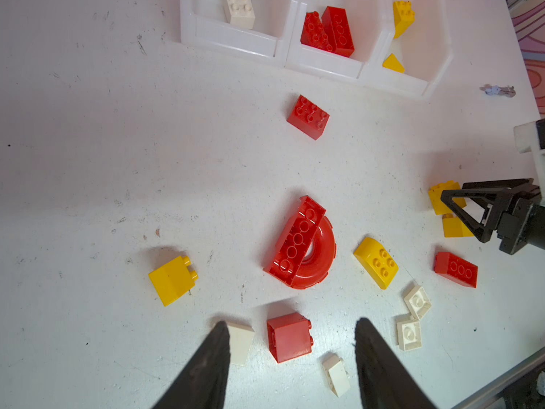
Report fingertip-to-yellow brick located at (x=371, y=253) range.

9.8 inches in a straight line.

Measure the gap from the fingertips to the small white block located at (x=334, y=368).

Around 9.3 inches, I'd say.

